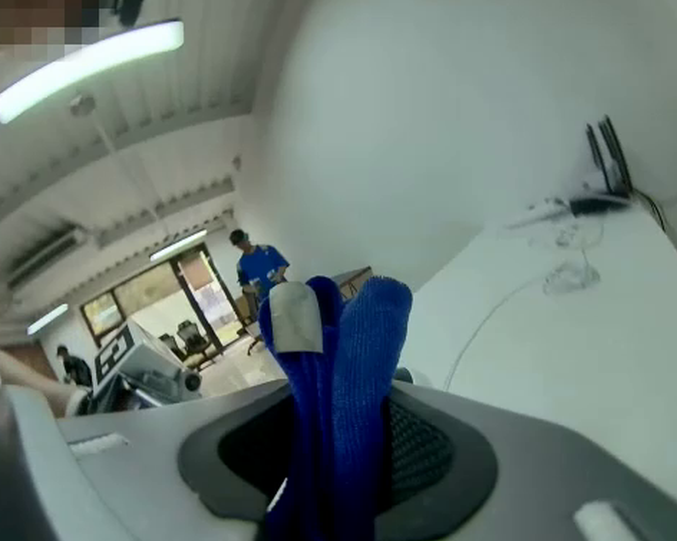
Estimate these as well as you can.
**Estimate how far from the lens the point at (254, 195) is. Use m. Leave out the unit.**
2.743

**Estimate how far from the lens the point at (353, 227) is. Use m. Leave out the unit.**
1.554

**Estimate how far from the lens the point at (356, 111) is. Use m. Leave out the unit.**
1.056

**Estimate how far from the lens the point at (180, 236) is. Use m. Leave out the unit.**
3.832

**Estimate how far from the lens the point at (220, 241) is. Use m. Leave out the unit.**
4.264

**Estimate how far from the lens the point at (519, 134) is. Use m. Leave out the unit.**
0.576

